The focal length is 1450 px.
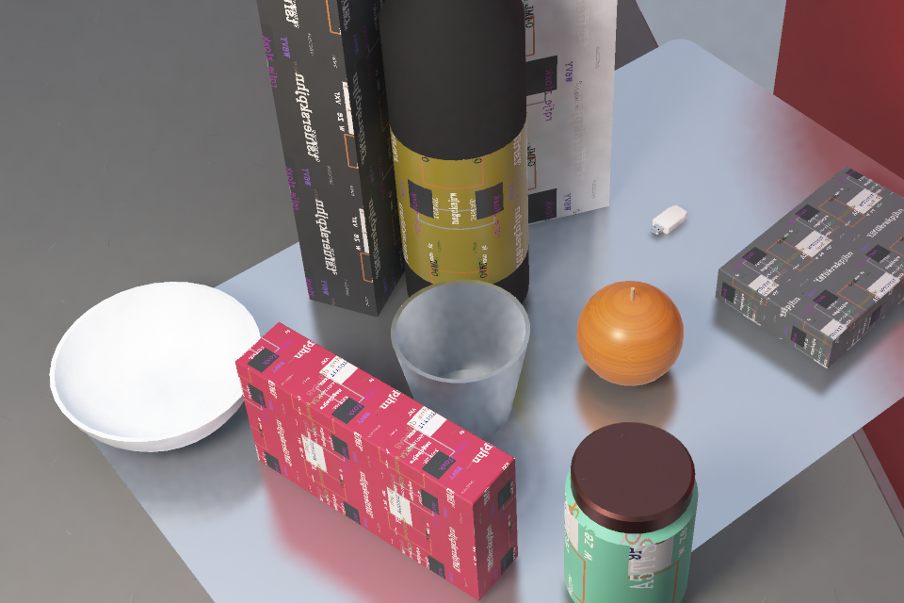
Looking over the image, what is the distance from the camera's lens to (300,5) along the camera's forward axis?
32.98 inches

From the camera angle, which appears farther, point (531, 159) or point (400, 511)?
point (531, 159)

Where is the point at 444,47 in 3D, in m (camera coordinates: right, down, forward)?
(-0.004, -0.147, 0.837)

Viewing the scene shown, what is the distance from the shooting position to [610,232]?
1.067m

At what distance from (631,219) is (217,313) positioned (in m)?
0.314

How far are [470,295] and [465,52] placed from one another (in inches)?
6.82

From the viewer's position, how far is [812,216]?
102.6 centimetres

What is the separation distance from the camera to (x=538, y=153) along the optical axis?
1.027m

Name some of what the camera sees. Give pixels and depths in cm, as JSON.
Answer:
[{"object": "cup", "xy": [462, 348], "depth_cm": 96.6}, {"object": "jar", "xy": [629, 516], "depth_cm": 76.2}]

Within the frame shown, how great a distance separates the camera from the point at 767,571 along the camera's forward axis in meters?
0.863

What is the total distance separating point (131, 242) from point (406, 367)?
0.981ft

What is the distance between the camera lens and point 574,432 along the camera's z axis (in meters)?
0.941

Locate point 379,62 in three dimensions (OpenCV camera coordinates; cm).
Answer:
(-4.5, -15.0, 90.8)

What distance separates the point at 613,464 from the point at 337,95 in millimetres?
280

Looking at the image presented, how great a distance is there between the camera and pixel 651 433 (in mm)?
799

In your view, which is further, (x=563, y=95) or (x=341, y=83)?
(x=563, y=95)

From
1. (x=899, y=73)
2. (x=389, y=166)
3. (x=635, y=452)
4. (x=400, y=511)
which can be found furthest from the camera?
(x=899, y=73)

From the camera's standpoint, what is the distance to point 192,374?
38.84 inches
